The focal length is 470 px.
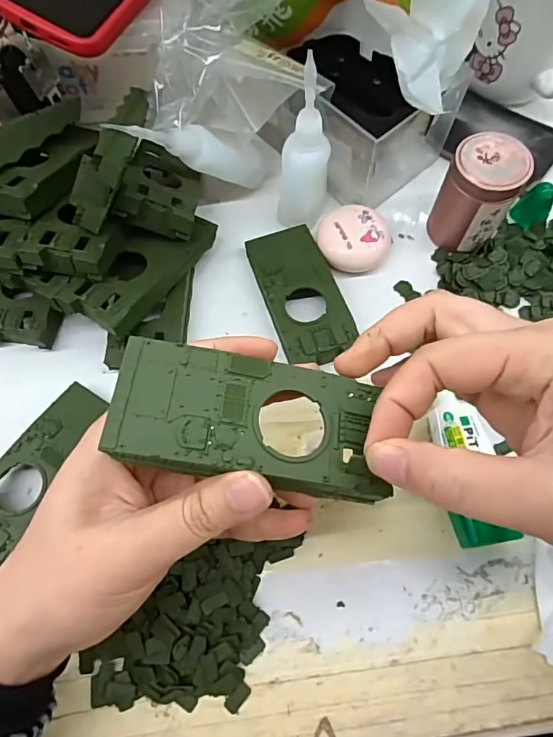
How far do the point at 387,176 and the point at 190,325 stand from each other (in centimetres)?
18.6

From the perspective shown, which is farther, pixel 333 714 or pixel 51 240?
pixel 51 240

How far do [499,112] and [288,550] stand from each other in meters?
0.364

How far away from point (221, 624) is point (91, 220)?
22.9 cm

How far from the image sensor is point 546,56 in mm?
341

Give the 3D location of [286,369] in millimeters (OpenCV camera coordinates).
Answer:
(4, 0, 186)

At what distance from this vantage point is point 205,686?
23.4 centimetres

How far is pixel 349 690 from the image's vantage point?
237 millimetres

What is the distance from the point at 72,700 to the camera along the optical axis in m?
0.235

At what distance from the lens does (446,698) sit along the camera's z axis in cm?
23.5

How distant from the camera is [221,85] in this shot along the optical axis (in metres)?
0.313

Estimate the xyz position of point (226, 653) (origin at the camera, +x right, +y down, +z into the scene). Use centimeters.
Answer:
(-2.5, 14.2, 23.7)

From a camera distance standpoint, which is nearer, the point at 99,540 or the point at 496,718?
the point at 99,540

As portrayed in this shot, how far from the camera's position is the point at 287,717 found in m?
0.234

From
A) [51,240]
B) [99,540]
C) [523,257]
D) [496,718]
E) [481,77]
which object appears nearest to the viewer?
[99,540]

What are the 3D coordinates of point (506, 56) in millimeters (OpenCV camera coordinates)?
(167, -227, 345)

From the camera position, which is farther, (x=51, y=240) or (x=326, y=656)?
(x=51, y=240)

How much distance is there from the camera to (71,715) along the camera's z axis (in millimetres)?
233

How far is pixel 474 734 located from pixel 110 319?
0.925 ft

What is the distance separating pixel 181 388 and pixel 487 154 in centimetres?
23.5

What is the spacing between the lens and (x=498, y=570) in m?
0.256

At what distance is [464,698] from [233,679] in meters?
0.114

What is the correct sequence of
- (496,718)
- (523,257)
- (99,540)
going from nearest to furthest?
(99,540) < (496,718) < (523,257)
